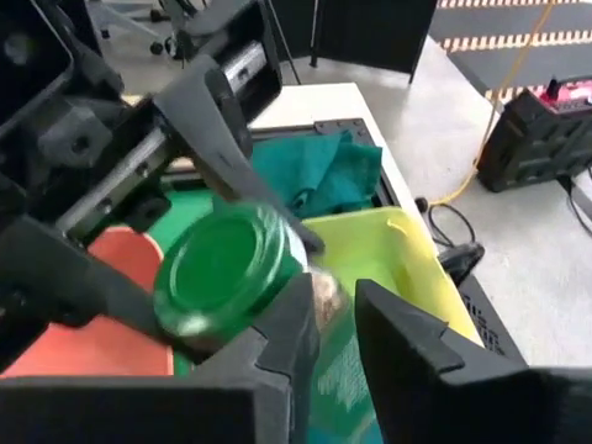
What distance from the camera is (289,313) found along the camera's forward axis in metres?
0.081

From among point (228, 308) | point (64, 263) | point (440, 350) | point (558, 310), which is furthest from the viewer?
point (558, 310)

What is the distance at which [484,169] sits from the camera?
5.607 ft

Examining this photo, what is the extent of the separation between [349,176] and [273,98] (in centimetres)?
17.6

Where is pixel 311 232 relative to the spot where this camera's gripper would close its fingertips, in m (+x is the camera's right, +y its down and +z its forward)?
(-0.006, -0.016, 0.024)

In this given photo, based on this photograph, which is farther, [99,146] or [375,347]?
[99,146]

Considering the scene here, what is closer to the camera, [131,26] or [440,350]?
[440,350]

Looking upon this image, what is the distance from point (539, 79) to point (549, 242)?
4.112ft

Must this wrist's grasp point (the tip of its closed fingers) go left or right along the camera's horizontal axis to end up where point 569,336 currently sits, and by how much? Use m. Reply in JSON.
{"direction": "right", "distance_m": 0.888}

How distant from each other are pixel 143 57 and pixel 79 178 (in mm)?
2301

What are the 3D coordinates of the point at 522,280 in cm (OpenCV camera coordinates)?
(81.6, 21.1, 142.5)

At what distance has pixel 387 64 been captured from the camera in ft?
6.908

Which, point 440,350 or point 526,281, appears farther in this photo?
point 526,281

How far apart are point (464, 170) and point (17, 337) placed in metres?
1.860

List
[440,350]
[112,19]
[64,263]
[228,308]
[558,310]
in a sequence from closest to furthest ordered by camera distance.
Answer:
[440,350] → [228,308] → [64,263] → [558,310] → [112,19]

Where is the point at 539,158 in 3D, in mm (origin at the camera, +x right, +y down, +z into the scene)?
(975, -254, 1585)

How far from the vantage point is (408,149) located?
185.5 centimetres

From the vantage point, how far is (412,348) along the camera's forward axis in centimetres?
6.6

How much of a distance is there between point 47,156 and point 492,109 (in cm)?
232.4

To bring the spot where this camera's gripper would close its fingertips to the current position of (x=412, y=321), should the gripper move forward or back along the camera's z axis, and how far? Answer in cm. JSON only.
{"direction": "back", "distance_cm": 3.2}

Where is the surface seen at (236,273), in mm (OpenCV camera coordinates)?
(-16, 14, 107)

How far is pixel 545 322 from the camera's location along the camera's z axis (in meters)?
1.321

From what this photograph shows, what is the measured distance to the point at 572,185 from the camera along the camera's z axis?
1.756m

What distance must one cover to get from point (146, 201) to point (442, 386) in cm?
15.5

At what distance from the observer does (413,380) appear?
6.4cm

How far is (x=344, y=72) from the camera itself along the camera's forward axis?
2230 mm

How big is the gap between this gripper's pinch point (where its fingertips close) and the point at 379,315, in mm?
29
